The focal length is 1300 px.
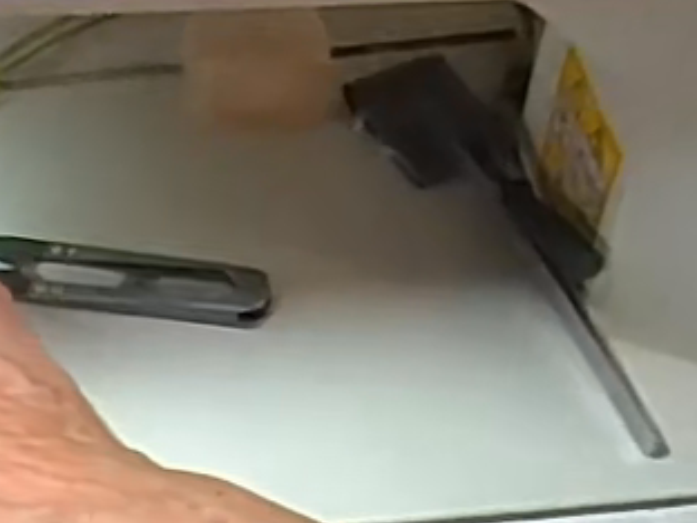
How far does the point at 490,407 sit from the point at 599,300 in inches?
1.59

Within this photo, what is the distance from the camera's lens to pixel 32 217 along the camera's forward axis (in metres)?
0.392

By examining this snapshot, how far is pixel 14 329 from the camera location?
333 millimetres

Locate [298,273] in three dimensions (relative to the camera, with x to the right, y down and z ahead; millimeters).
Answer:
(-15, 4, 387)

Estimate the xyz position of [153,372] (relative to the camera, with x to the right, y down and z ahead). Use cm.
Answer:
(-5.4, 3.1, 36.1)

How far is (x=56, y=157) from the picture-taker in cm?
40.7

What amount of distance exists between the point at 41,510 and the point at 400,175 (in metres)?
0.181

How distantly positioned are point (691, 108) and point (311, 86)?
13.5 cm

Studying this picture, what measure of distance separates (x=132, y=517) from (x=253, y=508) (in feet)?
0.087

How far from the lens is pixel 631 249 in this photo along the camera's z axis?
0.353m

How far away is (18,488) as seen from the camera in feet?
0.895

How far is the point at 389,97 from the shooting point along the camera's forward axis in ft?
1.394

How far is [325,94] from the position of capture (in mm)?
419

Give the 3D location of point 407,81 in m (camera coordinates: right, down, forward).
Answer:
(0.017, -0.057, 0.426)

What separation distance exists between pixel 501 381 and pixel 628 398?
32 millimetres

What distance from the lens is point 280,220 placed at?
39.7cm

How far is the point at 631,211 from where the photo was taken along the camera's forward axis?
345 millimetres
